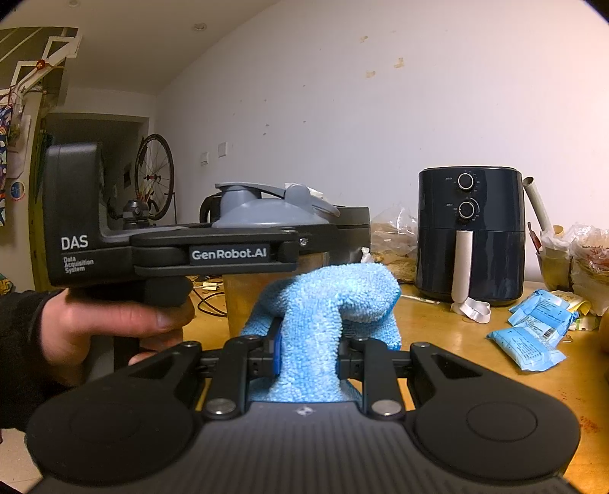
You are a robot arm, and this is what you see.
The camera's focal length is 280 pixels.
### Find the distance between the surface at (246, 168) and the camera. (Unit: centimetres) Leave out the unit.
157.4

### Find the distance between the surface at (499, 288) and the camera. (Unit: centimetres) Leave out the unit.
47.4

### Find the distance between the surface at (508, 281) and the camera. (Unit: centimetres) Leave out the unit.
46.8

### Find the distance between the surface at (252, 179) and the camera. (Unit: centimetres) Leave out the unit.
155.3

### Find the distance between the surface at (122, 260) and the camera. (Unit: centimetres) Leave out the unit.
12.1

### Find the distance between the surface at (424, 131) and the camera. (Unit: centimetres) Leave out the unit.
93.0

